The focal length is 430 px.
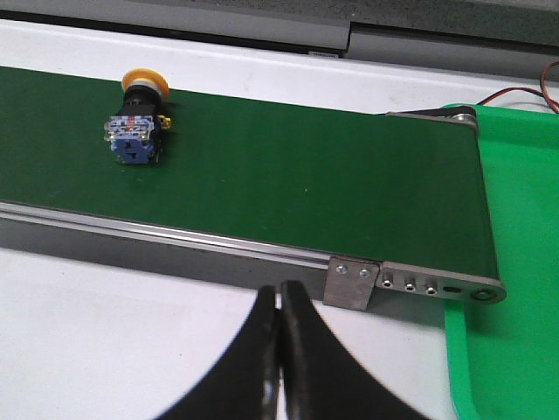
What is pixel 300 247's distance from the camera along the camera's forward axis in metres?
0.29

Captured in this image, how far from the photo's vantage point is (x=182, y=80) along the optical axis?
0.51m

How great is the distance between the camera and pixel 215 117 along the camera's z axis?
0.37 metres

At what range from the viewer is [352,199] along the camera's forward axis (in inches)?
12.54

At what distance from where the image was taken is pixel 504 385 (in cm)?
30.3

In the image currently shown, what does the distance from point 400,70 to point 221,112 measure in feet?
0.86

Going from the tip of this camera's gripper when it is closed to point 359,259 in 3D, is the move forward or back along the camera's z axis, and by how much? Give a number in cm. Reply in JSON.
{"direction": "forward", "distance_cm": 17.1}

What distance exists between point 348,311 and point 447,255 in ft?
0.30

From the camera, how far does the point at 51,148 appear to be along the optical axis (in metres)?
0.34

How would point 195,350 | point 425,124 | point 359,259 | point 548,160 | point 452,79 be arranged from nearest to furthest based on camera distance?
point 359,259, point 195,350, point 425,124, point 548,160, point 452,79

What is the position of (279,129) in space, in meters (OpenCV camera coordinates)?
(0.002, -0.060, 0.364)

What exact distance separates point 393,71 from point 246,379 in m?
0.51

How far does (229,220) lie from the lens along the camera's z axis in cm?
30.6

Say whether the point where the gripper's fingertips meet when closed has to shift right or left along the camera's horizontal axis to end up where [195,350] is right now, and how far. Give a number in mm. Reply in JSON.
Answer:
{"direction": "left", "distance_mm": 63}

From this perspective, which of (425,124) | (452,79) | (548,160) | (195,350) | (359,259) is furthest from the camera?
(452,79)

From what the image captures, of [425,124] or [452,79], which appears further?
[452,79]

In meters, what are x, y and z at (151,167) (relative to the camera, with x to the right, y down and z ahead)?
(-0.097, -0.025, 0.335)

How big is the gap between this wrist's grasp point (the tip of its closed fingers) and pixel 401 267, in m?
0.18

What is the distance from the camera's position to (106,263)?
361mm

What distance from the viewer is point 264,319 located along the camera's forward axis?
0.09 m

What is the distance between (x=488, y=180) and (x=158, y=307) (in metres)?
0.33

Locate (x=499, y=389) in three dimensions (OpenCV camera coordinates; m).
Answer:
(0.155, 0.132, 0.301)

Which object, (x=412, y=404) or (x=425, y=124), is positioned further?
(x=425, y=124)

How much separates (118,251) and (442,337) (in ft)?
0.86

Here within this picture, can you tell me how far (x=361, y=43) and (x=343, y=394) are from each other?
0.52 m

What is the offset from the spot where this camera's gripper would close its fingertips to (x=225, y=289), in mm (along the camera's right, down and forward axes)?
(-44, 41, 233)
